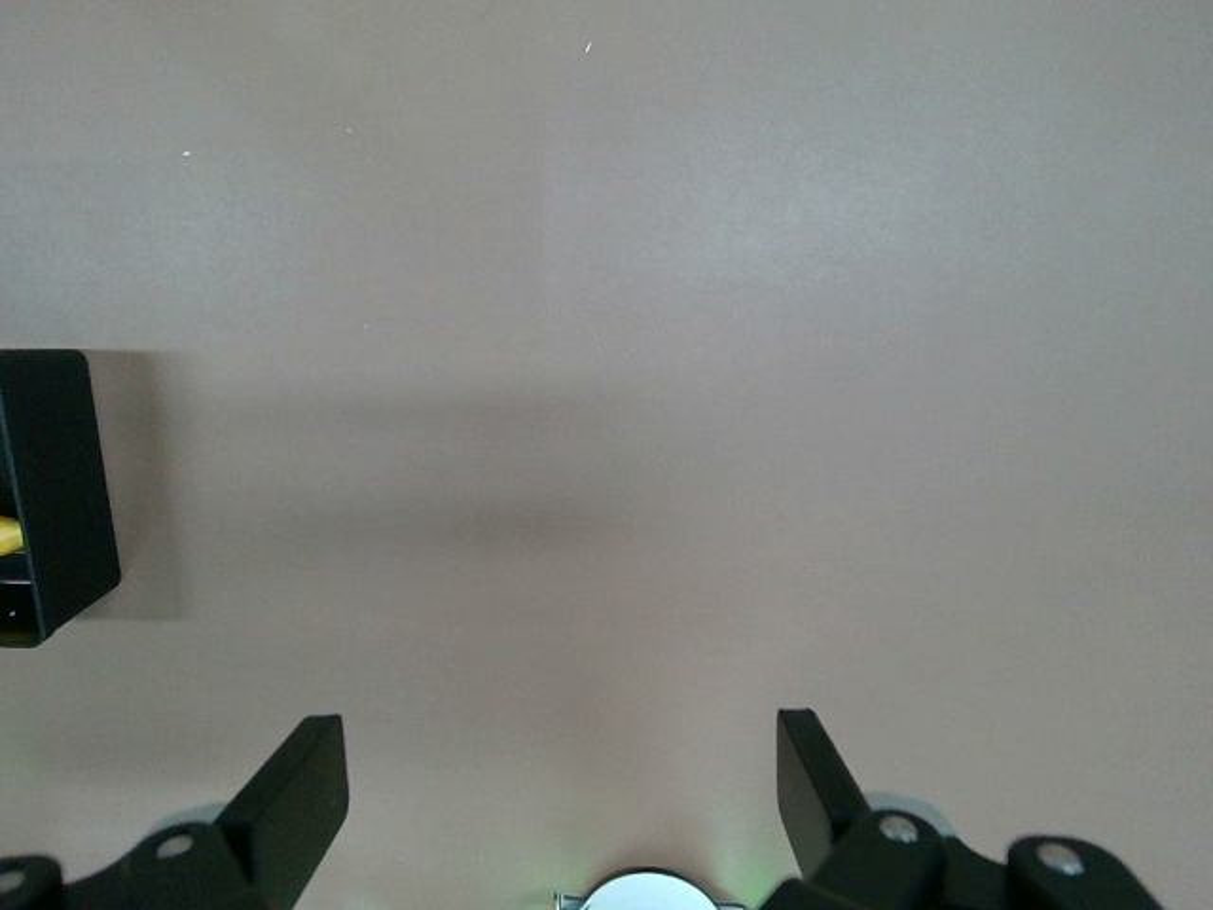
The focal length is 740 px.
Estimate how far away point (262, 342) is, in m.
0.628
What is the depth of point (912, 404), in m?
0.603
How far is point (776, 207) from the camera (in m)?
0.577
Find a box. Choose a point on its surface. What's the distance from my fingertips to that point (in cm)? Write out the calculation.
Where the fingertips would meet: at (562, 725), depth ≈ 16.4 cm
Box: at (55, 484), depth ≈ 59.3 cm
Forward = object depth − fingertip depth = 59.3 − 16.4 = 42.9 cm
Right of the fingertips ≈ -44.2 cm
Down from the fingertips ≈ -3.8 cm
Distance = √(forward² + right² + down²) = √(42.9² + (-44.2)² + (-3.8)²) = 61.7 cm
